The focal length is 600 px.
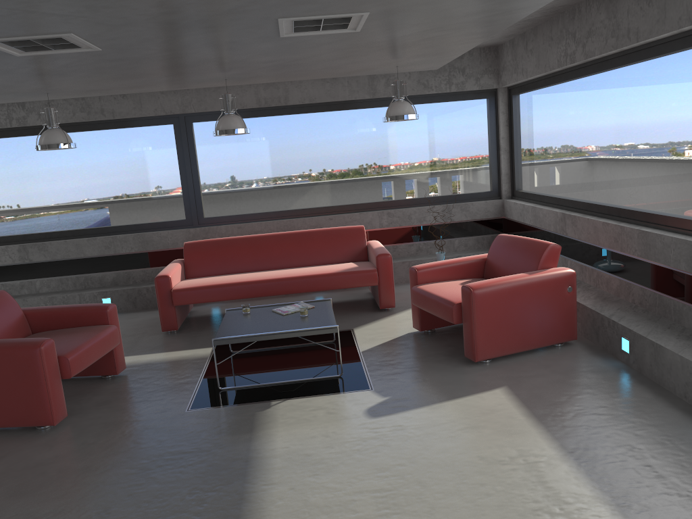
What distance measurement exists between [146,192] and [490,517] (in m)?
6.46

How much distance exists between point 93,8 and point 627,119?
4.45 metres

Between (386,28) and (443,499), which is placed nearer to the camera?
(443,499)

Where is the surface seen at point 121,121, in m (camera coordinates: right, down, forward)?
(-2.91, -1.79, 7.75)

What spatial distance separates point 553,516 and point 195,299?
448cm

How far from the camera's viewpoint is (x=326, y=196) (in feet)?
26.9

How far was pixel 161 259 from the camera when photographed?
26.3 ft

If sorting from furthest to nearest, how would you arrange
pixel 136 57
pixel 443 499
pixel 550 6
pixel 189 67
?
pixel 550 6, pixel 189 67, pixel 136 57, pixel 443 499

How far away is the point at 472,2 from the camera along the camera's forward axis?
3658mm

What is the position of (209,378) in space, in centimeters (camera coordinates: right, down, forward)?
(-117, 102, 515)

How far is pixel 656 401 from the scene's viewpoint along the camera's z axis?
4009mm

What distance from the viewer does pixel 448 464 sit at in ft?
11.3

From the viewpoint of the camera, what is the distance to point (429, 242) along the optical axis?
8.29m

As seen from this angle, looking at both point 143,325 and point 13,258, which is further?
point 13,258

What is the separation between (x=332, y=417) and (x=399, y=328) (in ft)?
6.76

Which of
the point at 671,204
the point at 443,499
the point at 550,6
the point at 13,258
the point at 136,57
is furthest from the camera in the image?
the point at 13,258

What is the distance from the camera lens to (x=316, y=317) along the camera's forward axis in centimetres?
519

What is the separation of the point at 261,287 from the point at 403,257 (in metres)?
2.46

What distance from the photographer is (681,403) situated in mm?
3943

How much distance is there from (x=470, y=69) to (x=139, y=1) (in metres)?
5.75

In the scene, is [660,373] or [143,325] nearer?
[660,373]

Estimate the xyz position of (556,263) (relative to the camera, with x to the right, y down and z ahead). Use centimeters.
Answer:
(184, 3, 523)

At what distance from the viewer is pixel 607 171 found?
19.0 ft
